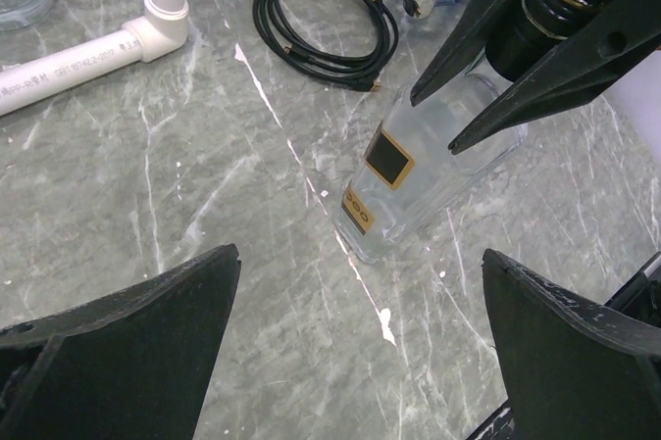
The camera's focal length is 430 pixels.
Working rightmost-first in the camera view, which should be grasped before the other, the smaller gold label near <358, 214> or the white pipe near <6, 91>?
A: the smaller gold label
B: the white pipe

A

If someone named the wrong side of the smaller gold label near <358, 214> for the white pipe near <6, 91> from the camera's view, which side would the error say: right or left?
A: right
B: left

A

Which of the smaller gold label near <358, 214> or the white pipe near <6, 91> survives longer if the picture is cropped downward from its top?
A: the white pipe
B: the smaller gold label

B

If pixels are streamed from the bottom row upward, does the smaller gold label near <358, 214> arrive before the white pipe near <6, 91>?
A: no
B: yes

B

